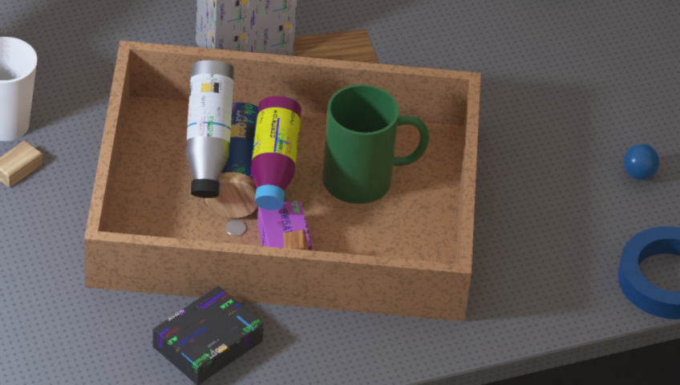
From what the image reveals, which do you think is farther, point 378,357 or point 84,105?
point 84,105

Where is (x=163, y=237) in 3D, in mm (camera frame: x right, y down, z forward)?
(-183, 47, 2863)

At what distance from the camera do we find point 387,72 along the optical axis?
305.4 centimetres

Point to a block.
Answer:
(19,163)

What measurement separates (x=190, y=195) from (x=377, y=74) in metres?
0.248

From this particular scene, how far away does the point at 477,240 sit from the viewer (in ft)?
9.809

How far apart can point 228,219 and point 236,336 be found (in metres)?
0.191

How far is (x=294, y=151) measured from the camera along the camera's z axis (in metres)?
2.946

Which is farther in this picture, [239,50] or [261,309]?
[239,50]

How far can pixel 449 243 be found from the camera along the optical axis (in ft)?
9.777

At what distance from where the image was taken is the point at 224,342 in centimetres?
283.0

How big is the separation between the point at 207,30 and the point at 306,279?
0.382 meters

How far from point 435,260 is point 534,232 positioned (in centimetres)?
12.0

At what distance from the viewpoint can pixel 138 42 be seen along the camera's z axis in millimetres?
3062

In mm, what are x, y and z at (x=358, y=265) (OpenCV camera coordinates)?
(19, 76, 2857)

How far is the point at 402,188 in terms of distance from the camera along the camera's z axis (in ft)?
9.948

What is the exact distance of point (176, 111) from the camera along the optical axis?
121.83 inches

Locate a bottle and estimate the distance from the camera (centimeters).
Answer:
(275, 149), 293.1 centimeters
